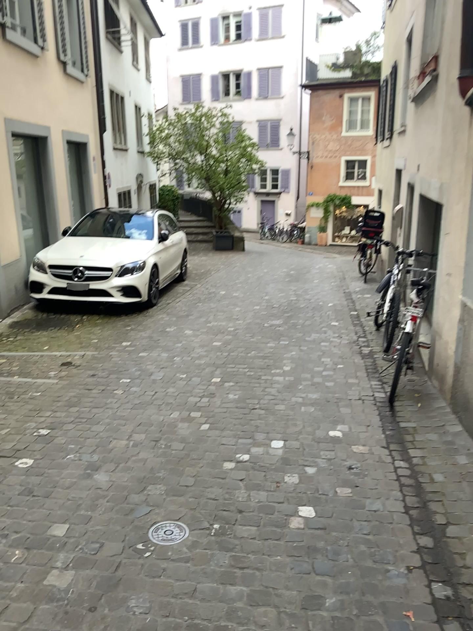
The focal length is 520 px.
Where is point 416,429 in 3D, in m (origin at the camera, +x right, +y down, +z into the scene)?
(1.22, 0.81, 3.54)

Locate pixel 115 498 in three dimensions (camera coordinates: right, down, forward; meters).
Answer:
(-0.63, 0.99, 2.75)

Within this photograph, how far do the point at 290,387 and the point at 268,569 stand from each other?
2.27 m

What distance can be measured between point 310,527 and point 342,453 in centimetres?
81

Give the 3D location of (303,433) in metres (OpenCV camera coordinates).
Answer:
(0.46, 0.85, 3.54)

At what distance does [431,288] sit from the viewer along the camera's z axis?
4344mm

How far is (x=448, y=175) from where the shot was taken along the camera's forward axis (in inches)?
153

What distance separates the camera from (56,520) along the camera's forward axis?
2.56 m

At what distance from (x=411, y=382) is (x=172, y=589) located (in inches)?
113

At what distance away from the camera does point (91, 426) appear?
3.63 meters

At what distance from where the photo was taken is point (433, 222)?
4254 mm

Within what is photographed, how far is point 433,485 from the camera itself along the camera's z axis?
2.85 metres

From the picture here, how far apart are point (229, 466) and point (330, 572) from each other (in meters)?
1.01

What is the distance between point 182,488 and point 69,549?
2.30ft

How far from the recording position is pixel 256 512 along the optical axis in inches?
104

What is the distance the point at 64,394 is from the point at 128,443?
113 centimetres

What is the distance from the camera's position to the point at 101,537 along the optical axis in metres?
2.42

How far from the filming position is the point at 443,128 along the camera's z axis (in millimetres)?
3918
